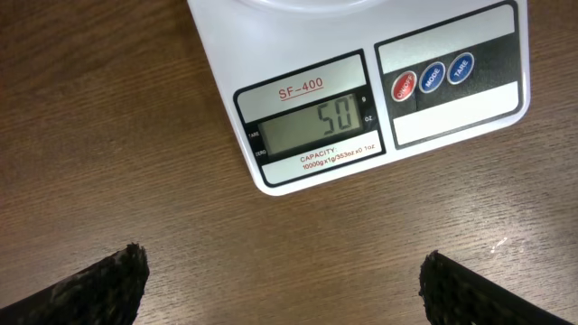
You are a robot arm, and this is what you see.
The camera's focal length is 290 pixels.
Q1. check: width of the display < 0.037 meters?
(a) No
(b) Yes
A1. b

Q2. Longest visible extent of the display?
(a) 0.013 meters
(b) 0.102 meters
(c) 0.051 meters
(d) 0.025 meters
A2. c

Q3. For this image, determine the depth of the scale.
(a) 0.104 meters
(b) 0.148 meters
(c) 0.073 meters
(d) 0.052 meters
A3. b

